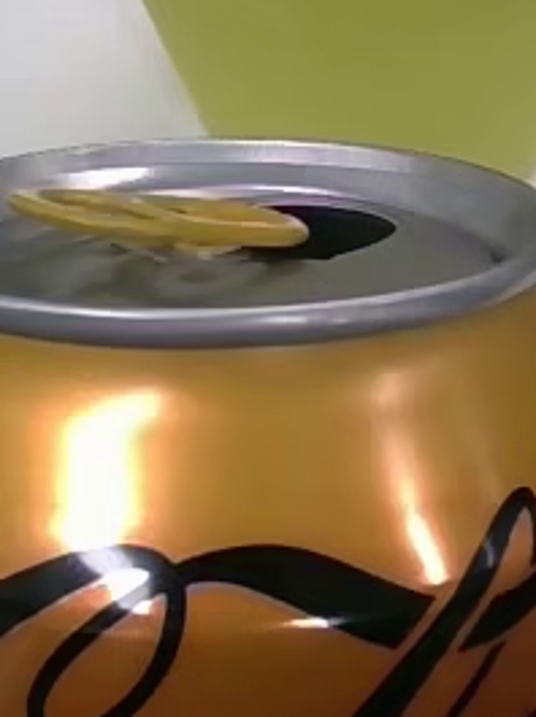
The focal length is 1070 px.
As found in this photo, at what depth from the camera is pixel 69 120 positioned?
0.44 m

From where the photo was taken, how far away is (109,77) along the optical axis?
17.57 inches

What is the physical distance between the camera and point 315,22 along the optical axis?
0.23 metres

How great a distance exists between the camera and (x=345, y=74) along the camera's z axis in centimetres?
26.1
